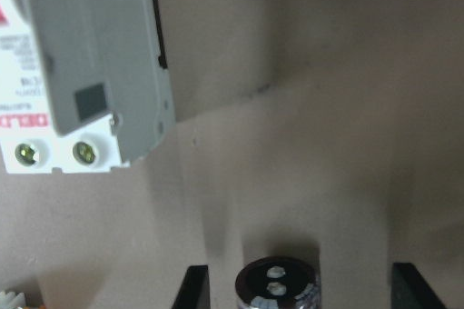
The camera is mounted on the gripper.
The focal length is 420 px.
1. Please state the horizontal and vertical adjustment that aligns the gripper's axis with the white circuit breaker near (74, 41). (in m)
0.056 metres to the left and 0.085 metres up to line up with the white circuit breaker near (74, 41).
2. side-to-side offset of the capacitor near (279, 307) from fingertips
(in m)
Something like 0.008 metres to the left.
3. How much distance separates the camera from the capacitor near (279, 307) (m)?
Looks like 0.139 metres.
